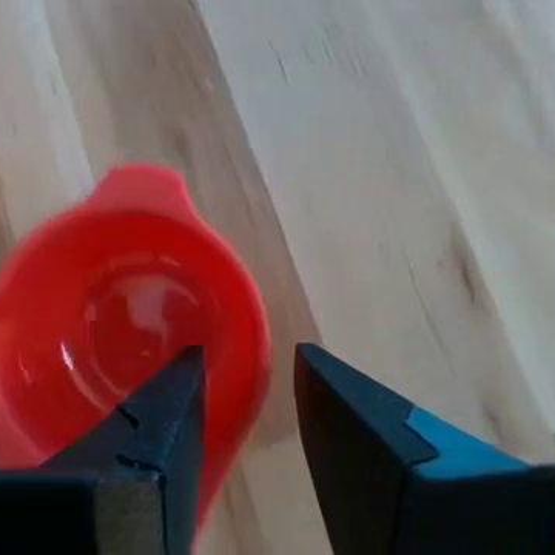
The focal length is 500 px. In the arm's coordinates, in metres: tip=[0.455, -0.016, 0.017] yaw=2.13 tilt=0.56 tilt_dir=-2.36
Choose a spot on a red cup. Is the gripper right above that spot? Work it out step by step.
Red cup: at (122, 287)
Spot straight below the gripper: (258, 365)
Offset right in the picture ≈ -0.034 m
Offset up in the picture ≈ 0.019 m
Picture right, in the arm's axes = (cos(yaw), sin(yaw)) = (cos(2.13), sin(2.13)) = (-0.531, 0.848)
Picture up, in the arm's axes = (-sin(yaw), cos(yaw)) = (-0.848, -0.531)
Move = offset right · picture right + offset up · picture up = -0.034 · (-0.531, 0.848) + 0.019 · (-0.848, -0.531) = (0.002, -0.039) m
New position = tip + move = (0.455, -0.016) + (0.002, -0.039) = (0.457, -0.055) m
Length of the move = √(0.002² + (-0.039)²) = 0.039 m
Lined up (within 0.02 m)? 0.039 ≥ 0.02, so no
